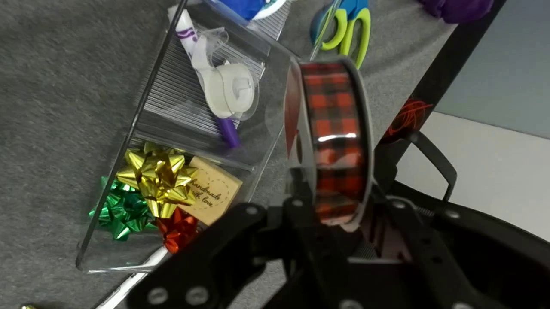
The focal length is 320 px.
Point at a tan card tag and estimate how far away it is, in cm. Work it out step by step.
Location: (215, 189)
Edges: (192, 215), (219, 167)
Apparent span = √((219 − 192)² + (215 − 167)²) = 55 px
Real span ≈ 5.1 cm
Depth = focal length × real span / apparent span = 320 × 5.1 / 55 = 29.7 cm
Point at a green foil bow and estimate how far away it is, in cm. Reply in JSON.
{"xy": [122, 210], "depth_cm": 26.0}
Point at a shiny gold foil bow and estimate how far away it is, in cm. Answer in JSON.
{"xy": [159, 180], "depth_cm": 25.5}
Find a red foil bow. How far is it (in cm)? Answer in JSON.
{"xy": [180, 233], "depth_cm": 27.6}
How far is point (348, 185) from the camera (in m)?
0.140
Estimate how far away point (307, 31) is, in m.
0.338
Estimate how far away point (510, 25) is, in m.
1.523
